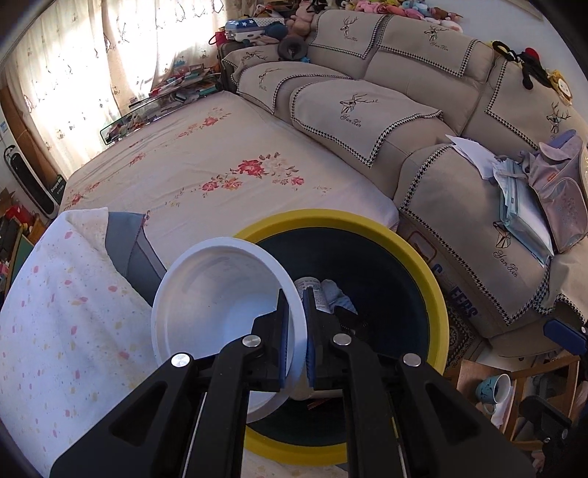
the trash bin located at (423, 265) farther than the white paper cup located at (221, 313) by	5.2 cm
point (223, 155) distance from lens	108.2 cm
point (285, 242) distance from lens	23.2 cm
